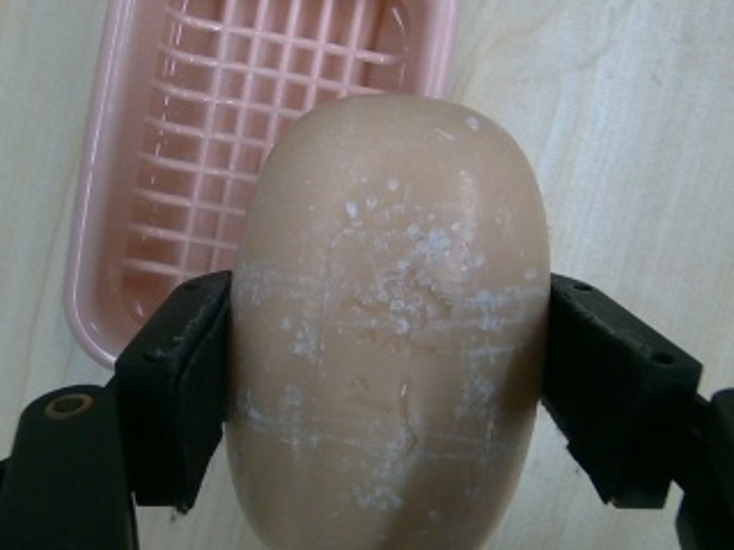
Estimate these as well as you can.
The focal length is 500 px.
Q: What's the z-distance of the spot at pixel (368, 161) from the camera? Use cm.
A: 7.5 centimetres
Q: Which is further into the scene, the spot at pixel (40, 248) or the spot at pixel (358, 232)?
A: The spot at pixel (40, 248)
Q: what depth is the spot at pixel (700, 179) at
Use cm.
A: 16.0 centimetres
Q: Measure the straight-line distance from the spot at pixel (485, 255) to the spot at pixel (700, 179). Use cm.
A: 12.3 centimetres
Q: Which has the lower depth value, the spot at pixel (732, 354) or the spot at pixel (606, 328)?
A: The spot at pixel (606, 328)
Q: Find the distance between the spot at pixel (368, 161) and the spot at pixel (732, 354). Use cm.
A: 15.3 centimetres
